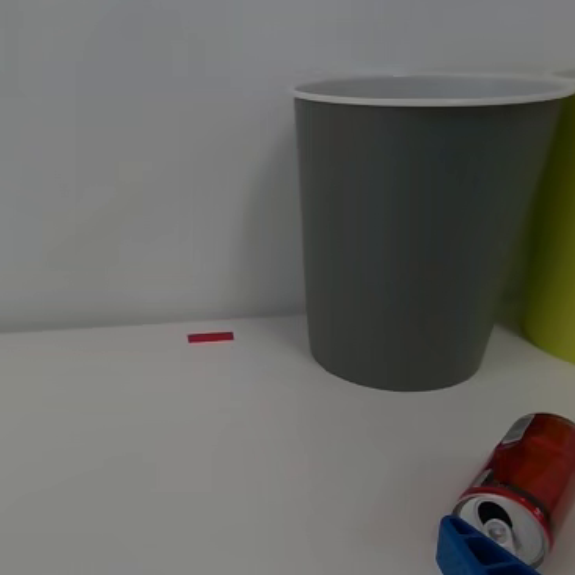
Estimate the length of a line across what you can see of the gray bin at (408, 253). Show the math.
Physical size: about 28.0 cm
Edges: (434, 77), (434, 389)
Size in pixels = 389 - 77 = 312 px
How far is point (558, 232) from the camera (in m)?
0.514
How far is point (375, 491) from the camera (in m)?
0.409
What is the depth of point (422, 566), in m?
0.349
